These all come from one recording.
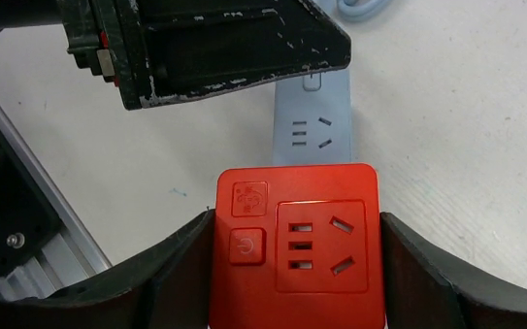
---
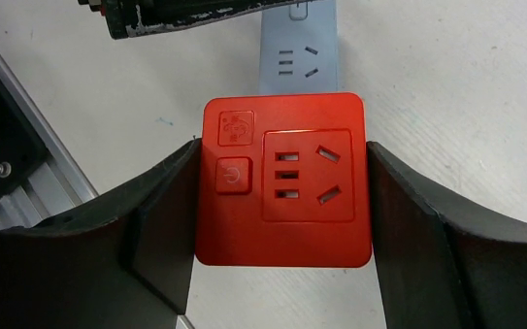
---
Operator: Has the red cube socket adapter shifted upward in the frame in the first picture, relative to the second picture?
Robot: no
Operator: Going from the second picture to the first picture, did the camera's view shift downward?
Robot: no
